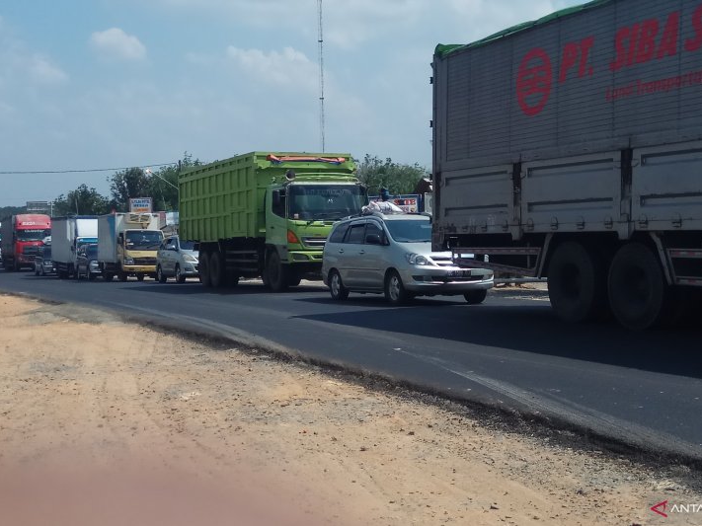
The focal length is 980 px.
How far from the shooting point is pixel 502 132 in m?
14.9

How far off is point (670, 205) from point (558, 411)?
4.92 meters

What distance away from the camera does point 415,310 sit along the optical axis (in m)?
17.2

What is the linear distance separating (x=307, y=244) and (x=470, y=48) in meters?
9.40

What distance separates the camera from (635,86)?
12.3 meters

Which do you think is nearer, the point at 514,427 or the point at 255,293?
the point at 514,427

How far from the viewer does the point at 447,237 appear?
16.8 meters

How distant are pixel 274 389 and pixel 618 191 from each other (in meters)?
5.73

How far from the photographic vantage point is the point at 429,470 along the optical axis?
6328 mm

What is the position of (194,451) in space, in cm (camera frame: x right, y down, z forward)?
(-112, 134, 700)

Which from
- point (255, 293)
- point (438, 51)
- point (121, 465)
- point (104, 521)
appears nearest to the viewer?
point (104, 521)

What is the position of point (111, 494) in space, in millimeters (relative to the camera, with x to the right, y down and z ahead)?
(-1480, 1431, 6073)

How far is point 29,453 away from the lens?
7.10 metres

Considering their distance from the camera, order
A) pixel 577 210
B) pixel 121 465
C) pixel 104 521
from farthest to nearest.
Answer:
pixel 577 210 → pixel 121 465 → pixel 104 521

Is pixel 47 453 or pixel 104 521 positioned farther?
pixel 47 453

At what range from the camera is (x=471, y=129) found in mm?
15561

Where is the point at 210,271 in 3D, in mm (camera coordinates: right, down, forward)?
(-4268, 271, 29948)

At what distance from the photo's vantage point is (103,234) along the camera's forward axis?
42.2m

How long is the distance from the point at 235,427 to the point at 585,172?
24.1 ft

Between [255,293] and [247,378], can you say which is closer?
[247,378]

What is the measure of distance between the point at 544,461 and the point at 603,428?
2.89ft

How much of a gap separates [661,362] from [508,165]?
5395mm

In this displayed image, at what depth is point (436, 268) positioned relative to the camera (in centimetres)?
1800
